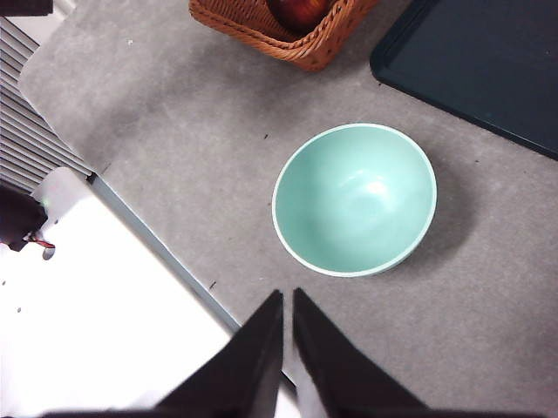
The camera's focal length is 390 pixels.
Which is more close to camera, the point at x=241, y=398 or the point at x=543, y=395?
Answer:
the point at x=241, y=398
Tell me if the basket @ x=262, y=24 is farther away than the point at x=438, y=130. Yes or no?
Answer:
yes
Quick one: depth of the point at x=522, y=96? Report lengths in centimetres. Round it. Say it as you would aloud.
Answer:
thirty-two centimetres
Is it the point at x=339, y=198 or the point at x=244, y=392 that's farther from the camera?
Answer:
the point at x=339, y=198
Tell me the distance from the camera to the point at x=188, y=315. Report lengths in centimetres. Round it. Say it as you would aloud.
Answer:
thirty-six centimetres
Any idea how far the point at x=188, y=315 is from the basket @ x=262, y=24? Report lengths in centimetres. Round it. Say it as you would aloud.
Answer:
thirty-three centimetres
